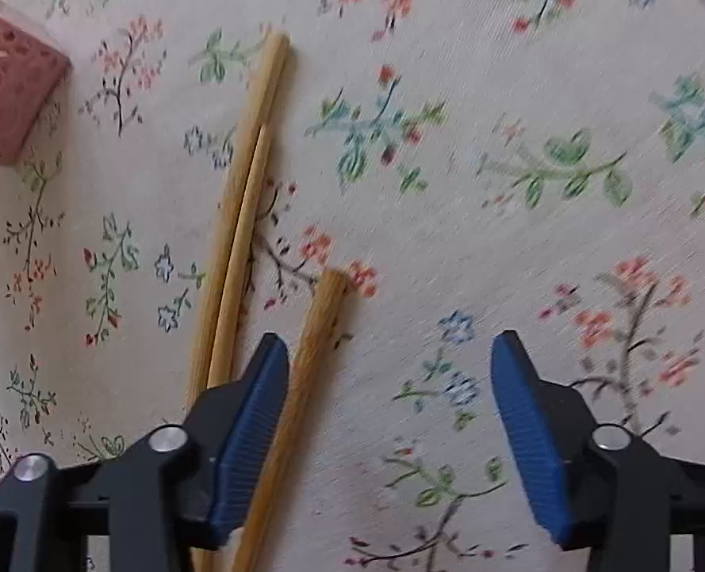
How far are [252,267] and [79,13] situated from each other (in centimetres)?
17.6

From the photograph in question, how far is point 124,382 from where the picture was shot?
0.579 ft

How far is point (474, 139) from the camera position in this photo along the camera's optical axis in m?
0.139

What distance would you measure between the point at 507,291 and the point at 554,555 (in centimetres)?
8.8

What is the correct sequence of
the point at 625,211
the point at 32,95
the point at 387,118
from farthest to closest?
1. the point at 32,95
2. the point at 387,118
3. the point at 625,211

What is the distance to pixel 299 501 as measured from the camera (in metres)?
0.154

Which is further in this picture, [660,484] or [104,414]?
[104,414]

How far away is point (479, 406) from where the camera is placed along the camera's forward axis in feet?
0.451

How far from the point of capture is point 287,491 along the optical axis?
155 mm

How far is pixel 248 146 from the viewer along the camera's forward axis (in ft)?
0.506

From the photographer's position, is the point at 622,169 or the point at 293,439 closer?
the point at 622,169

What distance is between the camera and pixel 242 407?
9.4cm

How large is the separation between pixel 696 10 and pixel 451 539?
0.638 ft

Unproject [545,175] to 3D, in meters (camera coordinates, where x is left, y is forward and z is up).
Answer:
(-0.056, 0.132, 0.032)

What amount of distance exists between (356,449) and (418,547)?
0.129ft

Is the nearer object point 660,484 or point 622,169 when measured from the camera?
point 660,484

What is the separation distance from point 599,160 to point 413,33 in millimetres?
73

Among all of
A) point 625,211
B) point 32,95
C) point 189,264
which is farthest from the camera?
point 32,95

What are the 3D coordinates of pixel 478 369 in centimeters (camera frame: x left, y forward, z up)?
(-3.6, 13.8, -2.5)

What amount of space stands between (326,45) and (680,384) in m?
0.160

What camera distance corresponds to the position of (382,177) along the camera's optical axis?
147 millimetres

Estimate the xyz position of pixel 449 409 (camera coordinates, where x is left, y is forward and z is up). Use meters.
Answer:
(-0.028, 0.140, -0.037)

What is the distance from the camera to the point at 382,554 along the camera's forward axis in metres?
0.145
